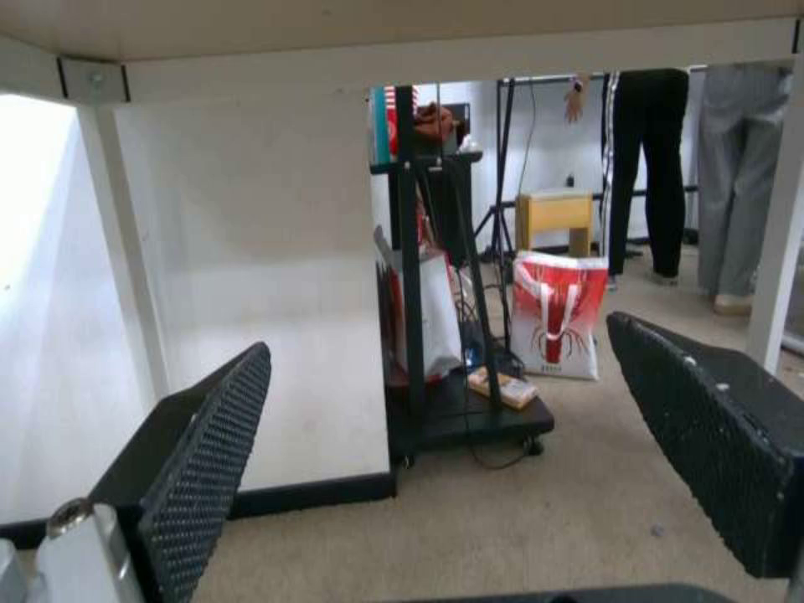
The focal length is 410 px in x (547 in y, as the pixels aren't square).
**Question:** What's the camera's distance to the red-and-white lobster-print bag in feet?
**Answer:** Roughly 4 ft

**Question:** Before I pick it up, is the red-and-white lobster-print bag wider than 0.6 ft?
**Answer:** Yes

